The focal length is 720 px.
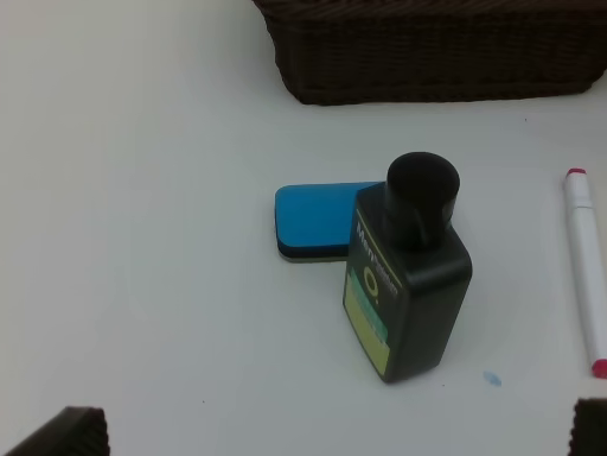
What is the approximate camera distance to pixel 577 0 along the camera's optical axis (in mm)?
446

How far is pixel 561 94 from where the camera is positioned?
1.787 ft

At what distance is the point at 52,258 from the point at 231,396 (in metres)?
0.142

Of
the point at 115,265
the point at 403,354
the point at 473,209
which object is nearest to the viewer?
the point at 403,354

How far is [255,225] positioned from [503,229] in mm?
162

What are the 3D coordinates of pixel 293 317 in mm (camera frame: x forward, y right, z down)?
(421, -6, 53)

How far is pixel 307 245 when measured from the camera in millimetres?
435

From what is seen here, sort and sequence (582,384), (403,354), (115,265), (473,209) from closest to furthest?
(403,354) < (582,384) < (115,265) < (473,209)

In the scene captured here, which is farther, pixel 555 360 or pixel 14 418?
pixel 555 360

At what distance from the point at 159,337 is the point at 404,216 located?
17.4 centimetres

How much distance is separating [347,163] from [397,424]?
189 millimetres

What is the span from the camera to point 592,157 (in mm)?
511

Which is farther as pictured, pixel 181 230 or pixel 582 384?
pixel 181 230

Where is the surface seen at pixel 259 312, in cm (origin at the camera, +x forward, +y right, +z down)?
(42.2, -2.6, 5.0)

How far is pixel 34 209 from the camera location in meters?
0.460

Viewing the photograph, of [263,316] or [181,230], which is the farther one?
[181,230]

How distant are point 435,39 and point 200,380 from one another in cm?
26.3

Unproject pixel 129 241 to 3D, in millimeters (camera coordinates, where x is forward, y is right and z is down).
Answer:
(449, -108, 9)

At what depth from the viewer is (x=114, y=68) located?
0.541 meters

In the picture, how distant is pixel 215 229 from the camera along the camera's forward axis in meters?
0.457

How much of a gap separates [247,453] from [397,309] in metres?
0.113

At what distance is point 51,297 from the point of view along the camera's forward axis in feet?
1.385

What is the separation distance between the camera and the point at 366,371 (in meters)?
0.402
